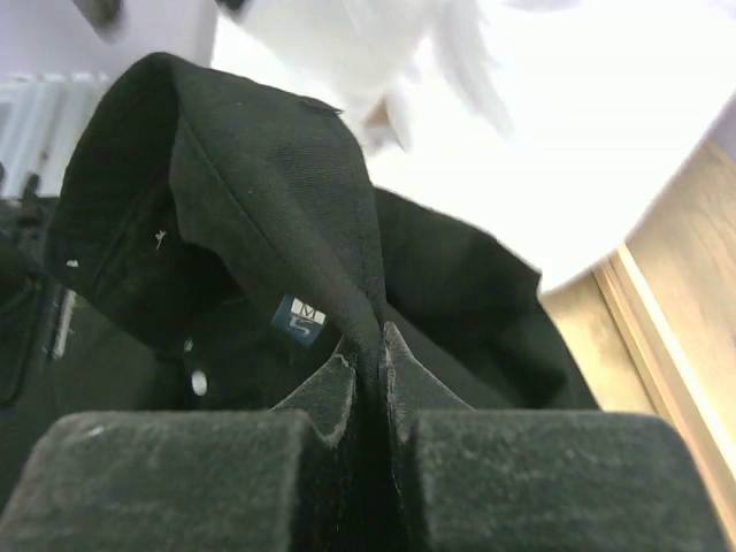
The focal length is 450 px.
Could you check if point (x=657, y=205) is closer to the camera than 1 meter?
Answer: Yes.
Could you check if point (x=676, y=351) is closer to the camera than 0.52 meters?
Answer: Yes.
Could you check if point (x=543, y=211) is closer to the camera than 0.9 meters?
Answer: Yes.
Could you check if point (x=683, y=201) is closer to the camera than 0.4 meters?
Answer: No.
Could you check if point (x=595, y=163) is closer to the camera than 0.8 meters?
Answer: Yes.
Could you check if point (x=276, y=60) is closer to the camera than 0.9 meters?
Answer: Yes.
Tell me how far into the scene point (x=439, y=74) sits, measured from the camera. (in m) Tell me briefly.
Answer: Around 0.442 meters.
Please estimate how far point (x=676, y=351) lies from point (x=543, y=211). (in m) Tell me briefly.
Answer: It comes to 0.155 meters.
